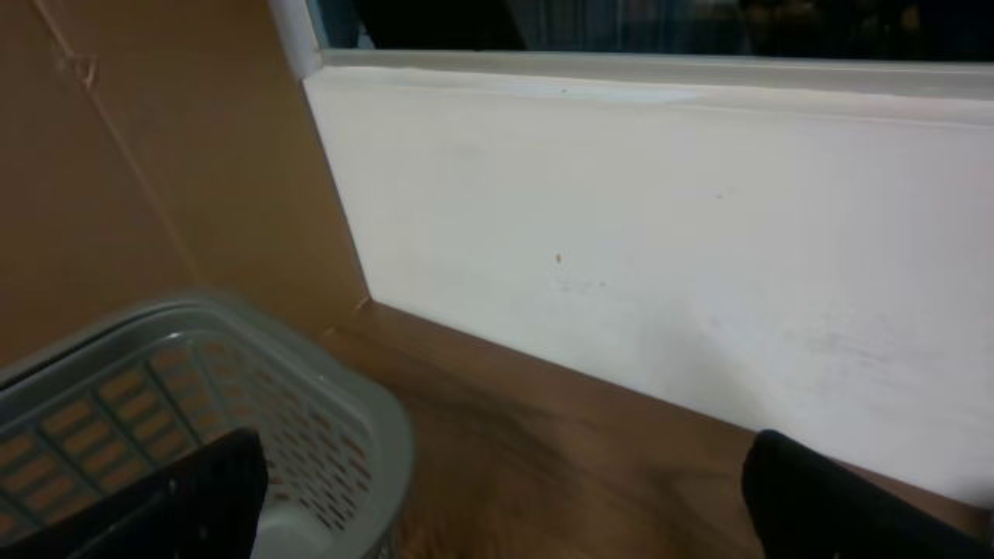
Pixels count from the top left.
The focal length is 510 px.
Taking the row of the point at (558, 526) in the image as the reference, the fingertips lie above it.
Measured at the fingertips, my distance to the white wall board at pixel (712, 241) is 17 in.
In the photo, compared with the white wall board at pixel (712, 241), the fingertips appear lower.
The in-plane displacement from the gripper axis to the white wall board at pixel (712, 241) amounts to 8 in right and 4 in down.
